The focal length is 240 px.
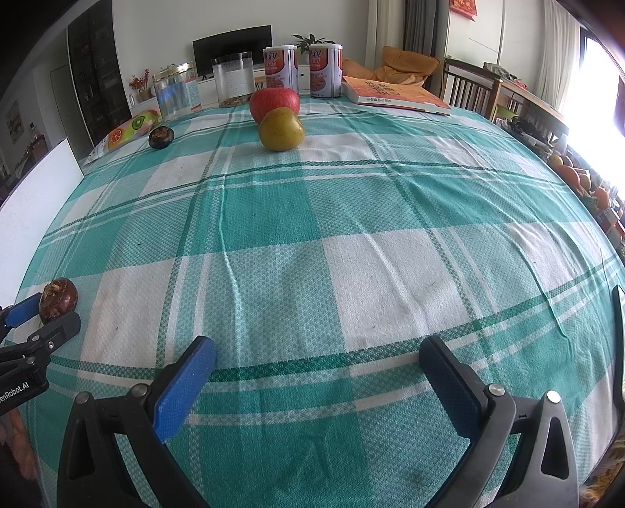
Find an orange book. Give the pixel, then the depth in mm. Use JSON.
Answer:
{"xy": [395, 96], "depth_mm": 349}

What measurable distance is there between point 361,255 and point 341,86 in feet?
1.537

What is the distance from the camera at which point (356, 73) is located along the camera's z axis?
1.406 meters

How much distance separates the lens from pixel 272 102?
0.244 metres

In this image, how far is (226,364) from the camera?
104mm

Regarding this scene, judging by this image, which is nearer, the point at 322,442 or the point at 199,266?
the point at 322,442

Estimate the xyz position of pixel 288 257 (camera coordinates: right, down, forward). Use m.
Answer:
(-0.017, -0.007, 0.144)

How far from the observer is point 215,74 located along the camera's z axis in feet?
1.097

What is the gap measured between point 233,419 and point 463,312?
133 mm

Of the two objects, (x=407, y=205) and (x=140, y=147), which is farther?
(x=140, y=147)

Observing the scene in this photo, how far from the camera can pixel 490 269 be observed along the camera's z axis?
0.453 feet

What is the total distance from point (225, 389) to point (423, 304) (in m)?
0.110

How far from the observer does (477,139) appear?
0.977ft

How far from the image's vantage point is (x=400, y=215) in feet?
0.551

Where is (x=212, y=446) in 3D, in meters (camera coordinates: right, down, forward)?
(-0.046, 0.079, 0.078)

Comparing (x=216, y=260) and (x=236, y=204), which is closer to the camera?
(x=216, y=260)

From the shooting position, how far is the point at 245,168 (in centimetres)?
21.0

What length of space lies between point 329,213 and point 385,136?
6.81 inches
